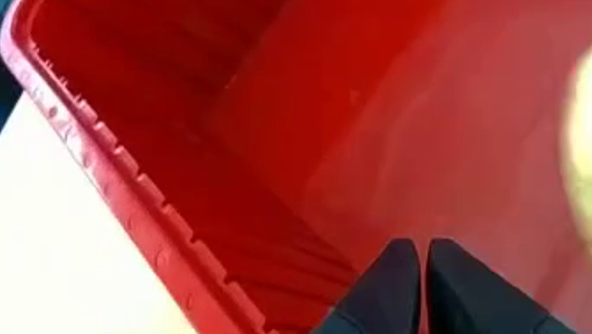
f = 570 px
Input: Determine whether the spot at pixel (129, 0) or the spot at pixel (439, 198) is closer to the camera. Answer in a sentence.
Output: Of the two, the spot at pixel (129, 0) and the spot at pixel (439, 198), the one nearest the camera is the spot at pixel (439, 198).
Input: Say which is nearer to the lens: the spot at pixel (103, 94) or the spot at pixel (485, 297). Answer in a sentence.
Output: Between the spot at pixel (103, 94) and the spot at pixel (485, 297), the one closer to the camera is the spot at pixel (485, 297).
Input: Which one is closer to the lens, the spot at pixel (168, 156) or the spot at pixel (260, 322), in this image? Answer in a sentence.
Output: Out of the spot at pixel (168, 156) and the spot at pixel (260, 322), closest to the camera is the spot at pixel (260, 322).
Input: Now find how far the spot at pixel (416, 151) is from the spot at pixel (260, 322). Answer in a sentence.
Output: In the real scene, the spot at pixel (260, 322) and the spot at pixel (416, 151) are separated by 23.7cm, point to point.
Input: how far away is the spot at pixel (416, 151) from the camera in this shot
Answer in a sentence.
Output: The range from the camera to the spot at pixel (416, 151) is 42.7cm.
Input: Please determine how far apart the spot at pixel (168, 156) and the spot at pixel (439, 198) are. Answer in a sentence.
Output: The real-world distance between the spot at pixel (168, 156) and the spot at pixel (439, 198) is approximately 18.7cm.
